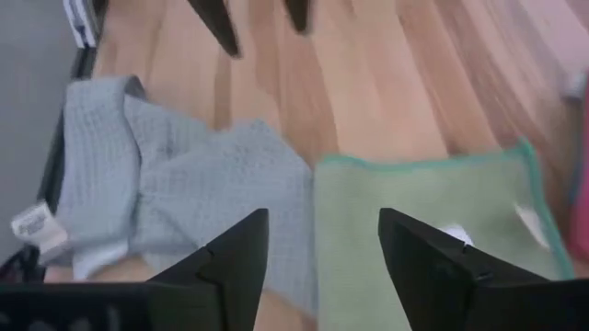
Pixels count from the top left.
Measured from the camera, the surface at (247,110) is 27.3 cm away.
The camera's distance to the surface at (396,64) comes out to 29.0 cm.
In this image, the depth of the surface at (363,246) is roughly 21.8 cm.
